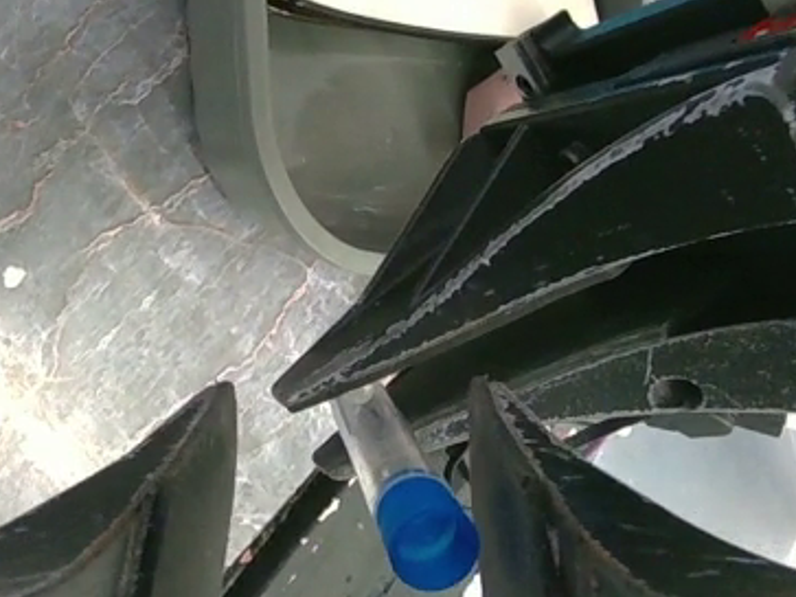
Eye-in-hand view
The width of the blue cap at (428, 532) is 1.2 centimeters.
